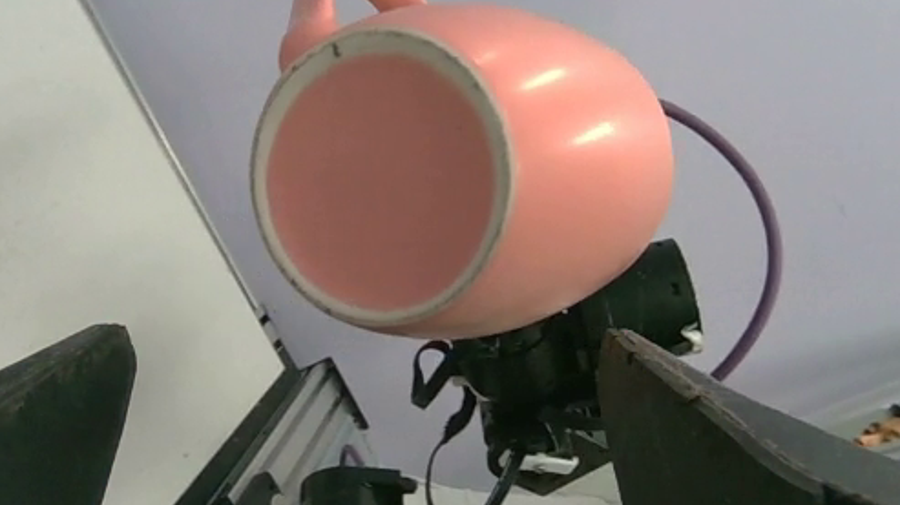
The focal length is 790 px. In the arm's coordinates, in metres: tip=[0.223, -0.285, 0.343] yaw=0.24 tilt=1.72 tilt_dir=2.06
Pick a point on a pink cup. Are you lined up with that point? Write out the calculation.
Pink cup: at (460, 170)
Where the gripper would land if lowered vertically: (362, 341)
Offset right in the picture ≈ -0.018 m, after correcting for the viewing angle (in raw pixels, the point is right of the landing spot)
Offset up in the picture ≈ 0.011 m
Picture right, in the arm's axes = (cos(yaw), sin(yaw)) = (cos(0.24), sin(0.24)) = (0.971, 0.238)
Picture up, in the arm's axes = (-sin(yaw), cos(yaw)) = (-0.238, 0.971)
Move = offset right · picture right + offset up · picture up = -0.018 · (0.971, 0.238) + 0.011 · (-0.238, 0.971) = (-0.020, 0.006) m
New position = tip + move = (0.223, -0.285) + (-0.020, 0.006) = (0.203, -0.279) m
Length of the move = √((-0.020)² + 0.006²) = 0.021 m
Lined up (within 0.02 m)? 0.021 ≥ 0.02, so no
